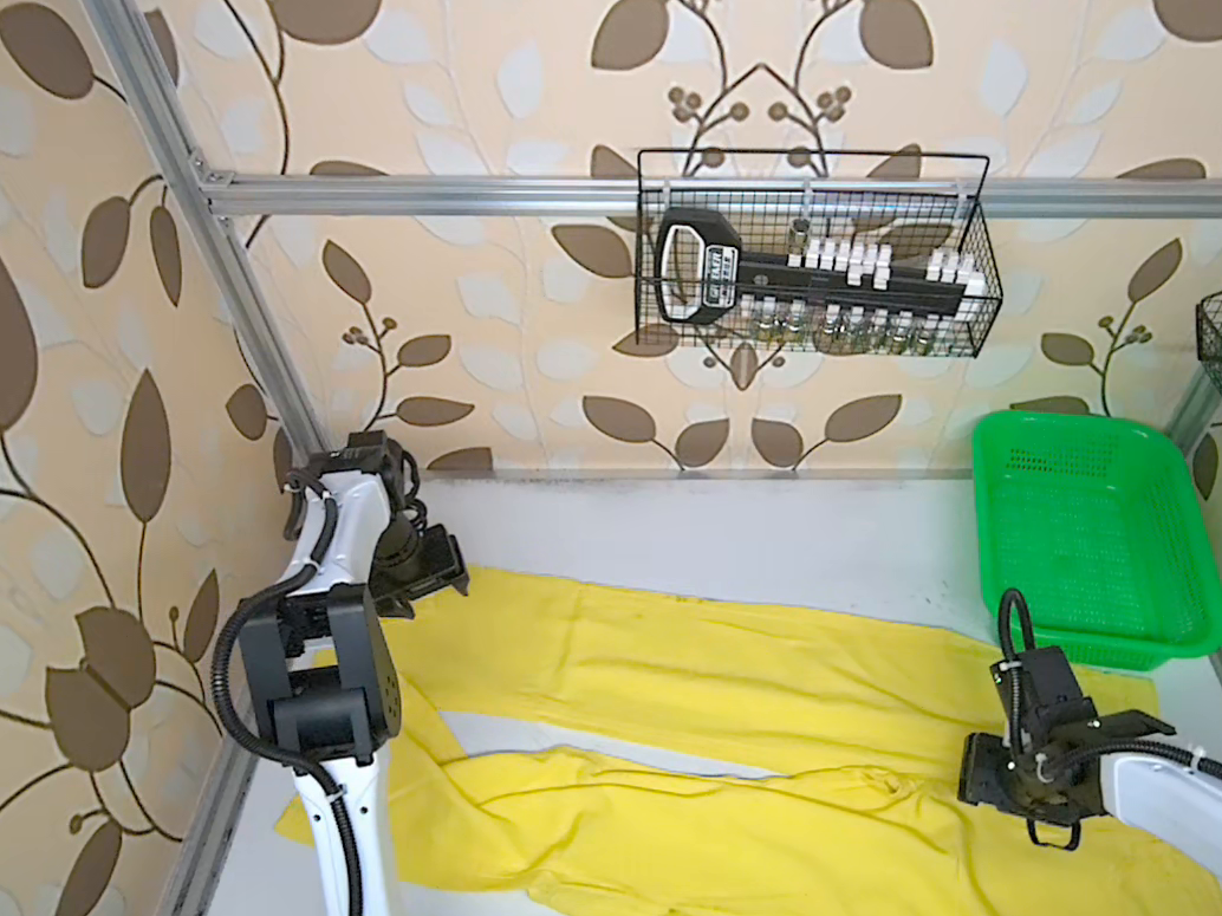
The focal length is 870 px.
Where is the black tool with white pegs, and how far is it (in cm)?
(703, 274), 86.1 cm
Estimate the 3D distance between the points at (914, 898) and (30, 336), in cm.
93.6
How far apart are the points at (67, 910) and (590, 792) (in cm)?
47.3
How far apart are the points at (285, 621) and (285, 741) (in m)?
0.089
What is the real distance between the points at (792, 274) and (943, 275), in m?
0.146
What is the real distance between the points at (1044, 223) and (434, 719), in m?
0.896
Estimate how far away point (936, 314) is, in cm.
87.3
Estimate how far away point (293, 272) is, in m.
1.024
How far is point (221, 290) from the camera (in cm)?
100.5
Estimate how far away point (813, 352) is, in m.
1.128
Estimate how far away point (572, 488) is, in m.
1.224
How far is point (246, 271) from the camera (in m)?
1.015
